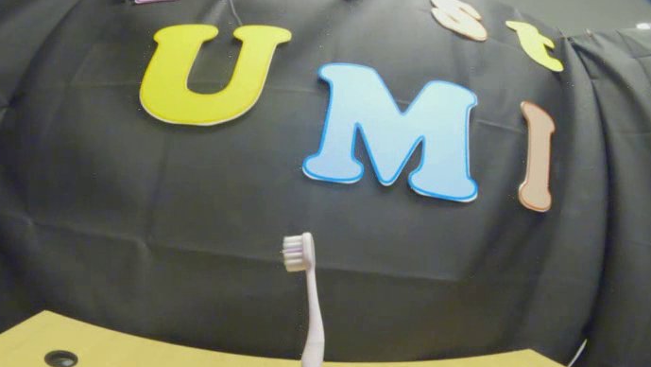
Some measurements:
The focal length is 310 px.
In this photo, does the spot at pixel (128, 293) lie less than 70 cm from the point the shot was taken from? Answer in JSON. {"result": true}
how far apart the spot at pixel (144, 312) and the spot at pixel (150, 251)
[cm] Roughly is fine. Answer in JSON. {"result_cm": 14}
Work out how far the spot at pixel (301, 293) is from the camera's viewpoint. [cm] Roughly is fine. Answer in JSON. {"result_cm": 52}
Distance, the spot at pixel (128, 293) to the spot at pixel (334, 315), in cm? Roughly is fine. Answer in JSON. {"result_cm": 40}
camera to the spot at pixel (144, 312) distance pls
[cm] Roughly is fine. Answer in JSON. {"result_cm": 44}
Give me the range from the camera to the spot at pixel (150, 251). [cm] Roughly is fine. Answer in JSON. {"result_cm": 46}
